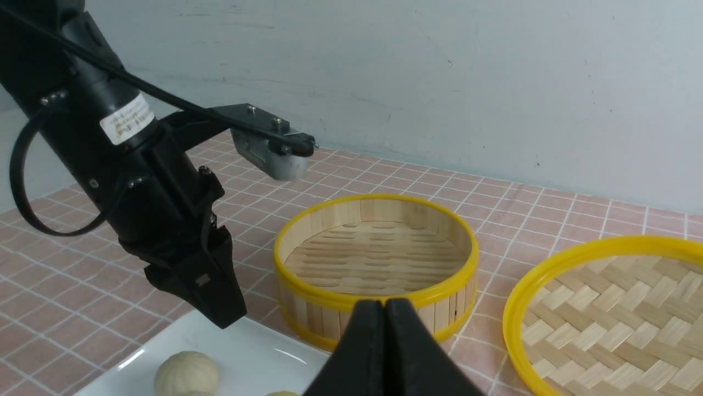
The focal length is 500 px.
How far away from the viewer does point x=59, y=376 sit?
19.1in.

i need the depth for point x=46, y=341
20.9in.

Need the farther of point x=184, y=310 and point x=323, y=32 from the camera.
Point x=323, y=32.

